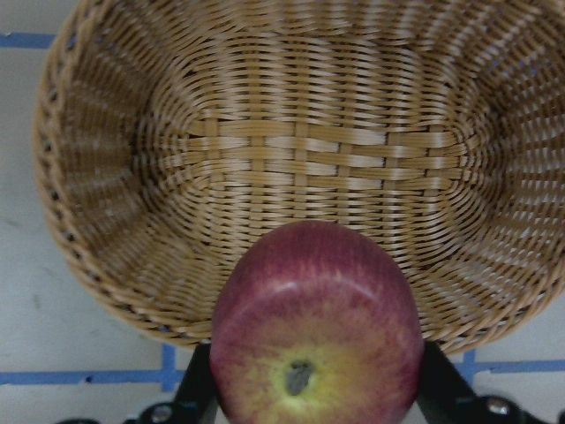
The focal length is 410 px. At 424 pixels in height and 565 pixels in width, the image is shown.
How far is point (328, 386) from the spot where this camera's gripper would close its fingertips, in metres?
0.023

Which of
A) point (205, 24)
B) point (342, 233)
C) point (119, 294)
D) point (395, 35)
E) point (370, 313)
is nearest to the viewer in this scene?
point (370, 313)

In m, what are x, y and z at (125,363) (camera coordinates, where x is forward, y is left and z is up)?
(0.304, 0.117, -0.112)

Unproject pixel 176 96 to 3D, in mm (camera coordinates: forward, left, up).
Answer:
(278, 73, 78)

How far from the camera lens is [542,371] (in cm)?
34.0

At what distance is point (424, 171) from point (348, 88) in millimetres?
83

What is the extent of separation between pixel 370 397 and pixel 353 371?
0.011 meters

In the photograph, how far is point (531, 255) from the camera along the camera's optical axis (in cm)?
27.8

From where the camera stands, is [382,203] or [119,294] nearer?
[119,294]

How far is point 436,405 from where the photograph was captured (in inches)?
5.03

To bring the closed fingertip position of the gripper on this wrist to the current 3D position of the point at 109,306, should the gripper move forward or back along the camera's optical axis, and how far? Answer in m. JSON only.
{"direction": "forward", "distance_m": 0.065}

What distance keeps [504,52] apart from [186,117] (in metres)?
0.221

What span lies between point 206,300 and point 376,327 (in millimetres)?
148

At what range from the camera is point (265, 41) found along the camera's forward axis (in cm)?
28.2

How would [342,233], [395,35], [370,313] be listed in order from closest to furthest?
[370,313], [342,233], [395,35]

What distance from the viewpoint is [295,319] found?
0.441ft

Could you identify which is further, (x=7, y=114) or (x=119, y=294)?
(x=7, y=114)

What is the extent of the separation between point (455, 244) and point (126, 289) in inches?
9.19

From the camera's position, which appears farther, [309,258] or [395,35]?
[395,35]

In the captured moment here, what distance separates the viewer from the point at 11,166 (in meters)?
0.282

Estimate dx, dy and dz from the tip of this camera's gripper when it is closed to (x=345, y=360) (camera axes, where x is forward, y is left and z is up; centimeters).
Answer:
(-2.5, -0.8, 0.9)

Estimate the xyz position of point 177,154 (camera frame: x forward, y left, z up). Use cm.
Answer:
(28.1, 7.3, 4.0)

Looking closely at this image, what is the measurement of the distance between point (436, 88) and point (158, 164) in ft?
0.673

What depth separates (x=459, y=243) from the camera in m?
0.311

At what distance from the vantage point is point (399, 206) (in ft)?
0.993

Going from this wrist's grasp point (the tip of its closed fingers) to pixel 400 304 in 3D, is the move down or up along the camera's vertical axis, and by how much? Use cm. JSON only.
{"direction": "up", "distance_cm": 2.6}

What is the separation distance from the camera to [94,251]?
0.229m
